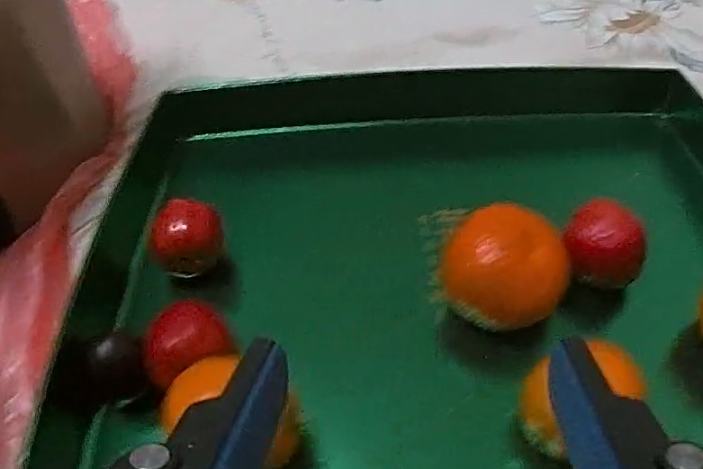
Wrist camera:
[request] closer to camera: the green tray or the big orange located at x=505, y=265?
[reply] the big orange
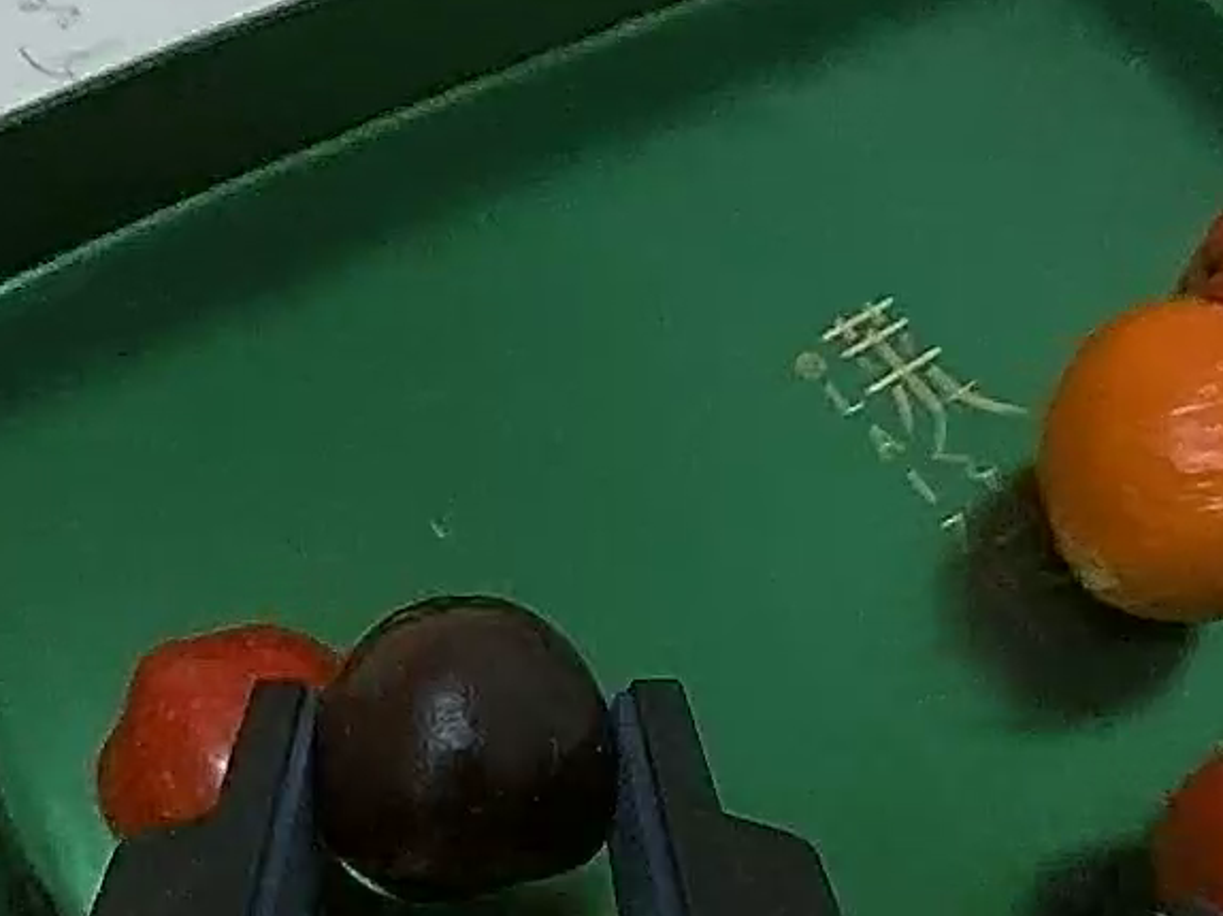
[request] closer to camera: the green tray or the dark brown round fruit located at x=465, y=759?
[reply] the dark brown round fruit
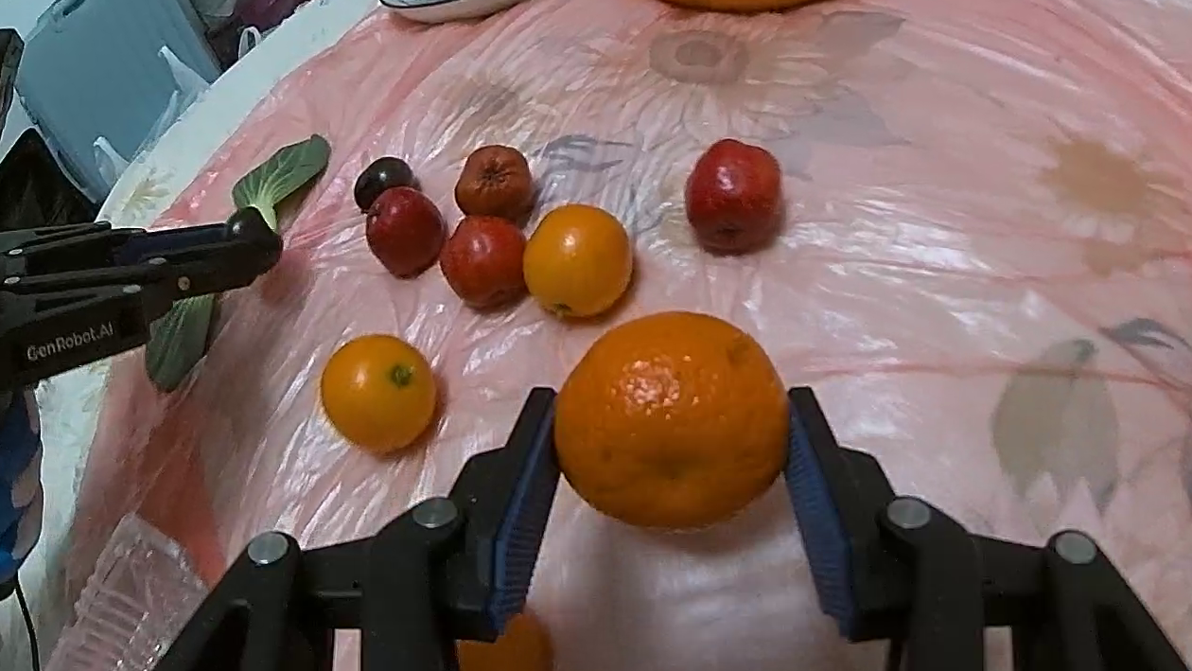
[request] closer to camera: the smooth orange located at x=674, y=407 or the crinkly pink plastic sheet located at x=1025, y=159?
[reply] the smooth orange
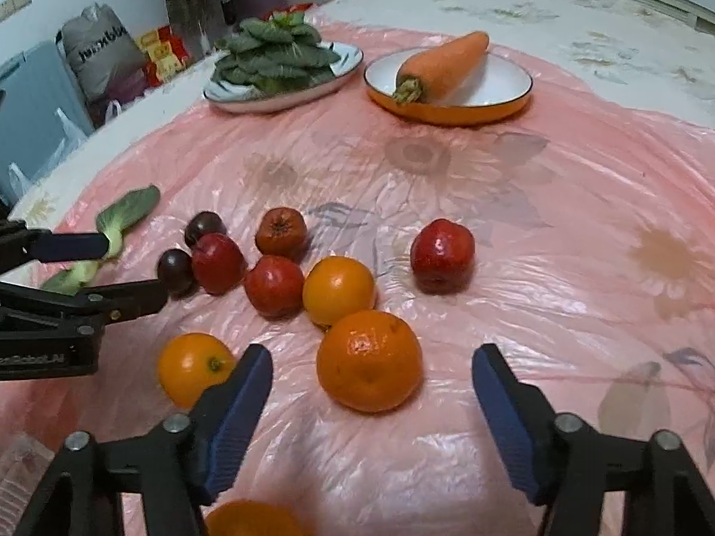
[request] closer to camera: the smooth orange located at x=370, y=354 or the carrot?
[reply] the smooth orange
